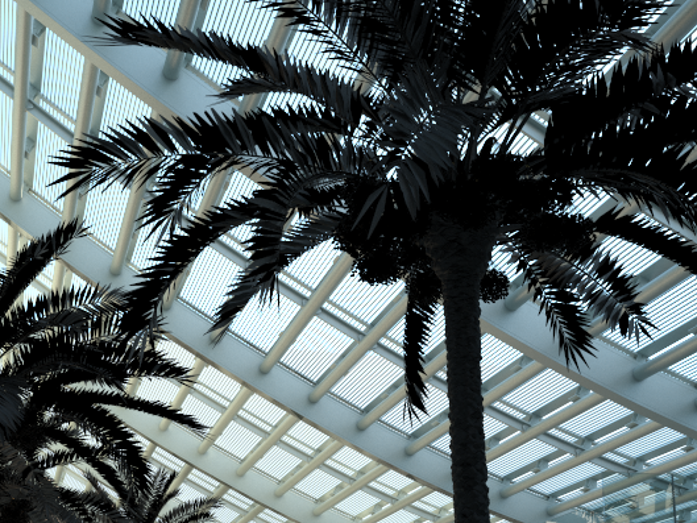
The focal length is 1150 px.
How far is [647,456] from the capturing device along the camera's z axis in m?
17.5

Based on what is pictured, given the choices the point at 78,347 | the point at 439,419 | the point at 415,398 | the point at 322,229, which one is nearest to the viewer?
the point at 322,229

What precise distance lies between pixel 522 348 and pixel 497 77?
724 cm

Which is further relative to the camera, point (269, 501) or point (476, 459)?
point (269, 501)

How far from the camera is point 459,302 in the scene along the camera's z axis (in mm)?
7789

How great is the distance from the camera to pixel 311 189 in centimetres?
849

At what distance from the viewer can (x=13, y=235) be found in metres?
20.7

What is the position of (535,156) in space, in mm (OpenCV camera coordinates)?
(1243, -679, 7945)

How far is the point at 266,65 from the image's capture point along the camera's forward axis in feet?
25.2

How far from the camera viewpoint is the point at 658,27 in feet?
34.1

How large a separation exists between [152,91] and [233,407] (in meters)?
8.88

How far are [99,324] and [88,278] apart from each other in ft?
24.6

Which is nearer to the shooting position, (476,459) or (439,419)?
(476,459)

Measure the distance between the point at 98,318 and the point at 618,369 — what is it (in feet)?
21.3

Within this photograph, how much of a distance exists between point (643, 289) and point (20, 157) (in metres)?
9.82

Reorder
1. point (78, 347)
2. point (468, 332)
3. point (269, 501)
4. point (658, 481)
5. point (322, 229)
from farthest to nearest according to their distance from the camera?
point (269, 501), point (78, 347), point (322, 229), point (468, 332), point (658, 481)

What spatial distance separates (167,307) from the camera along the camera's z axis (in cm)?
1940

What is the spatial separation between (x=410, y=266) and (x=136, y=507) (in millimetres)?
6523

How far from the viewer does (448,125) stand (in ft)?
20.9

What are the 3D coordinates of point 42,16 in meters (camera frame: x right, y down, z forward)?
(-3.41, -2.64, 14.03)

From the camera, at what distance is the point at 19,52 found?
15644 millimetres

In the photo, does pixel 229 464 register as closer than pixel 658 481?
No

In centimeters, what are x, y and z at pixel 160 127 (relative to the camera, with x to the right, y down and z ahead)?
(-117, -80, 760)
